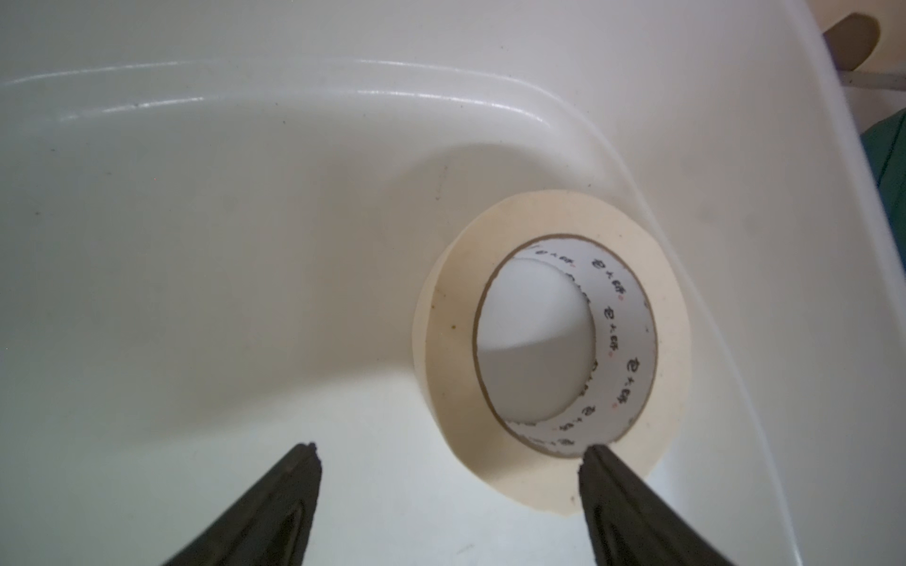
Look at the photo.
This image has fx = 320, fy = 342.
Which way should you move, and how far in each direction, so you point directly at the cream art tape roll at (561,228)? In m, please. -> Right 0.045 m, then up 0.048 m
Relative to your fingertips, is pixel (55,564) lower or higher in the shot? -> Lower
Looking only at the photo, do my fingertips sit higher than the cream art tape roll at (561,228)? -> No
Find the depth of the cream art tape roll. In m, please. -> 0.128 m
